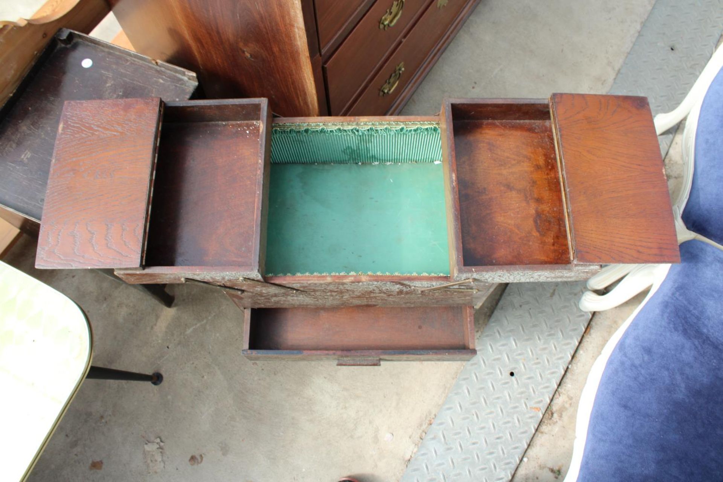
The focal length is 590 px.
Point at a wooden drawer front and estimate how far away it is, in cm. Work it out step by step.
Position in the image: (360, 334)
Edges: (245, 334), (473, 332)
Apparent span = √((473 − 245)² + (334 − 332)²) = 228 px
True span ≈ 37.9 cm
Distance from the camera = focal length × true span ÷ apparent span = 590 × 37.9 ÷ 228 = 98.1 cm
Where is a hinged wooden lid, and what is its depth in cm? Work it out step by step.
Position in the image: (100, 184)
Edges: (79, 267), (122, 99)
Apparent span = √((122 − 79)² + (267 − 99)²) = 173 px
True span ≈ 22.7 cm
Distance from the camera = focal length × true span ÷ apparent span = 590 × 22.7 ÷ 173 = 77.4 cm
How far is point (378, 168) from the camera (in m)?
1.00
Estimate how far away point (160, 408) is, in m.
1.16
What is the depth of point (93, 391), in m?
1.17
